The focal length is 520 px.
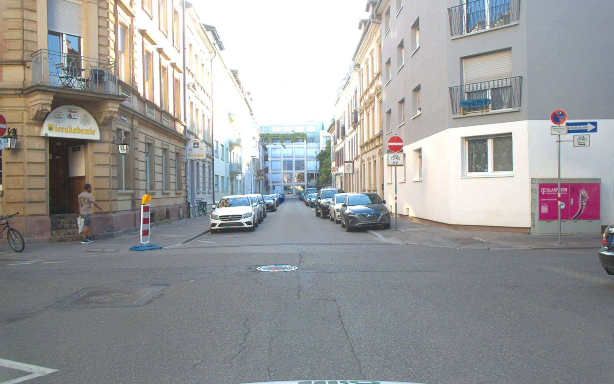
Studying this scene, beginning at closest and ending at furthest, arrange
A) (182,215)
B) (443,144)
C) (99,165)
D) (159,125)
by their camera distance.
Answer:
(99,165), (443,144), (159,125), (182,215)

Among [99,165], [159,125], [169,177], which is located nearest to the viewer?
[99,165]

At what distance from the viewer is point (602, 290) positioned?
25.8ft

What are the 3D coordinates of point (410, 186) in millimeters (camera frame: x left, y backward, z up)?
(-4627, -24244, 97)

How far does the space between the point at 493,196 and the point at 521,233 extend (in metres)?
1.52

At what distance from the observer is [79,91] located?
1567 cm

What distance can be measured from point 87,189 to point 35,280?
24.0ft

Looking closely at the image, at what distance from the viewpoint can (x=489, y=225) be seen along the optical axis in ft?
56.3

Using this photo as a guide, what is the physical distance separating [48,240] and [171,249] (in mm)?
4044

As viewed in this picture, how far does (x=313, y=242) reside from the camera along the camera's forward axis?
15722mm

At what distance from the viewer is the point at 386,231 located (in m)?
19.6

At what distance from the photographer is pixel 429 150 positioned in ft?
68.1

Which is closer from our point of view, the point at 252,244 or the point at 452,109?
the point at 252,244

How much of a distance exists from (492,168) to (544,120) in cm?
218

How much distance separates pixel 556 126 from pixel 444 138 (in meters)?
4.95

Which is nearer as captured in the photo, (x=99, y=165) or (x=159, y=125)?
(x=99, y=165)

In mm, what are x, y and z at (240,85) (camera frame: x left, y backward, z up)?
(8849, -63953, 12178)

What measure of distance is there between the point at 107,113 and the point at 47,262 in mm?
5919

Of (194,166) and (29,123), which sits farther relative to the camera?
(194,166)

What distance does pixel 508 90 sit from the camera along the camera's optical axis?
16677 mm

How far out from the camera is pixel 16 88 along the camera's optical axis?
1558 cm

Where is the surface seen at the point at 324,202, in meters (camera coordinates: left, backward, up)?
(-0.76, -31.56, -0.79)

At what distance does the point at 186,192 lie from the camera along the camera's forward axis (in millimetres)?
30673
